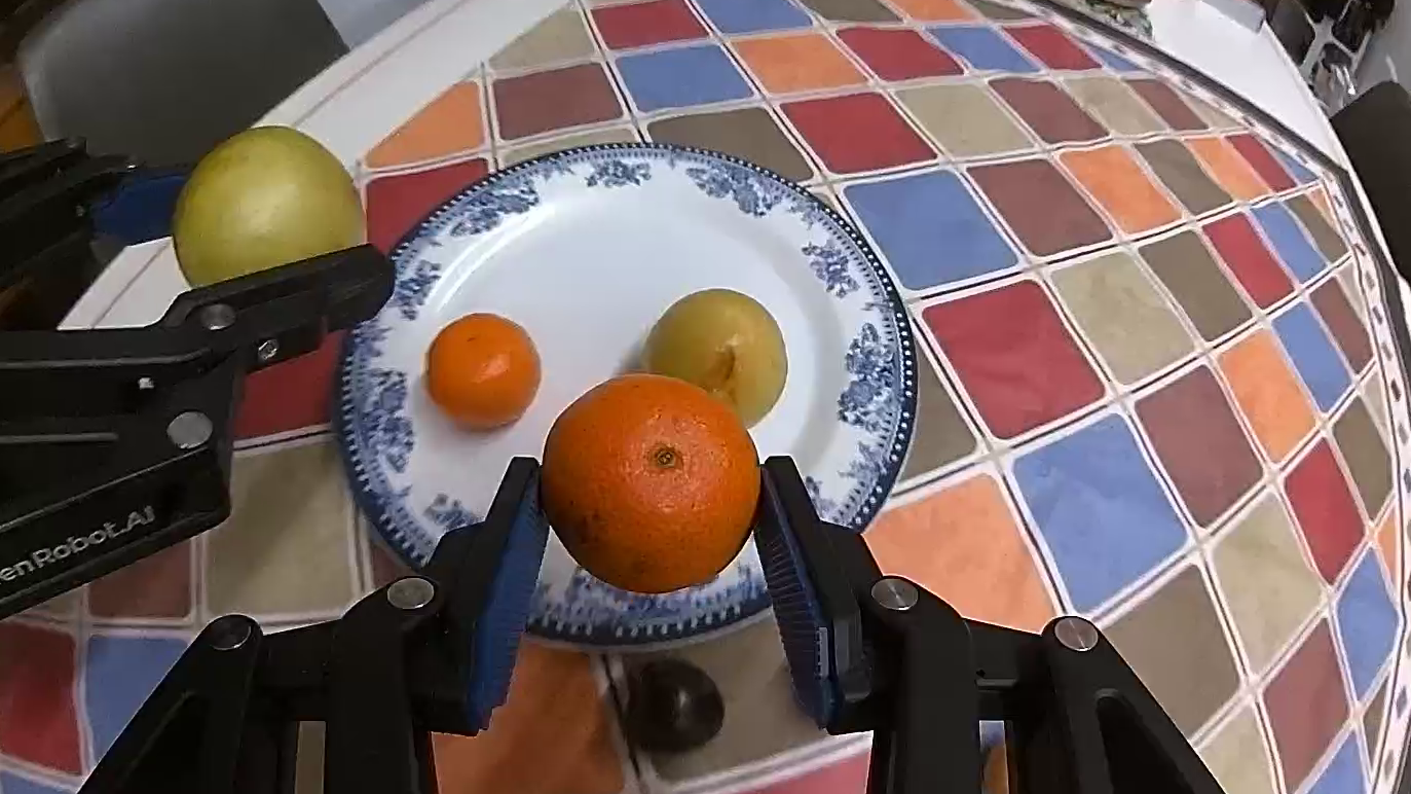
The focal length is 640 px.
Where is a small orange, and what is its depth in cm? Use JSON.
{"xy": [484, 359], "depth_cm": 20.3}
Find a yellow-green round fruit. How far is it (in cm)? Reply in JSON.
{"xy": [267, 202], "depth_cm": 12.0}
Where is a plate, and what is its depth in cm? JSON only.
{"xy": [581, 243], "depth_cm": 27.2}
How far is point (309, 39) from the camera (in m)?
0.652
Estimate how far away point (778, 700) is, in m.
0.162
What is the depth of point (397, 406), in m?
0.219
